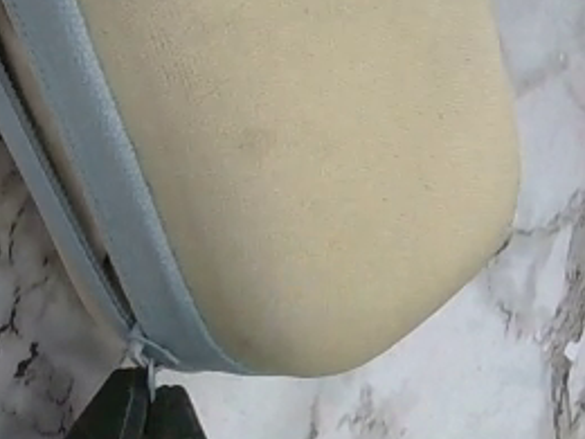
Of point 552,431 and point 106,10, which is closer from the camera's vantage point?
point 106,10

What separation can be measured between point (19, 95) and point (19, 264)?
0.04 meters

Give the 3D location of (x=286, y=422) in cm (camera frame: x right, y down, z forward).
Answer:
(-0.1, 4.4, 19.0)

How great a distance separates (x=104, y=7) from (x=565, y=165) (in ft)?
0.59

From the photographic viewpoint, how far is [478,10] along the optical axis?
0.443 ft

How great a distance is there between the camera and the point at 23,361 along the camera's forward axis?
0.15 m

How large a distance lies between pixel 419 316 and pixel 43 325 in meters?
0.06

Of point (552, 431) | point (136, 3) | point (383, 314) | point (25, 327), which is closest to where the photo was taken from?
point (136, 3)

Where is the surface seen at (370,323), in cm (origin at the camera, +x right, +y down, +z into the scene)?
(1.1, 1.5, 12.5)

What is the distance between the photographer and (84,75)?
10.6 centimetres

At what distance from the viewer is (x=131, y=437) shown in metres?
0.11

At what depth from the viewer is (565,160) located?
256 mm

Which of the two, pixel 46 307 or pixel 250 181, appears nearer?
pixel 250 181

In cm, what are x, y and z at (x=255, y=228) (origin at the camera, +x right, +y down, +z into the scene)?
(-0.5, 0.1, 11.3)

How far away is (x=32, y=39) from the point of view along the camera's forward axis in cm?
10.6

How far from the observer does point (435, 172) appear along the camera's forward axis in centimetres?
12.9

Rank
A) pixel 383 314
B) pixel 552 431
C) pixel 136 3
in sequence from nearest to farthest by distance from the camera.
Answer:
pixel 136 3 → pixel 383 314 → pixel 552 431

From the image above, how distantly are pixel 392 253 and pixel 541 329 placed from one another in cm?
14.1

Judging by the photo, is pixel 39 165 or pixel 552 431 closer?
pixel 39 165

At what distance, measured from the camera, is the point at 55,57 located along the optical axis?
106 millimetres

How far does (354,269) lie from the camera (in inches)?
4.75

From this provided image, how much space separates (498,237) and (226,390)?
0.07 meters

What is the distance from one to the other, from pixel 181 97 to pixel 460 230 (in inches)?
1.94
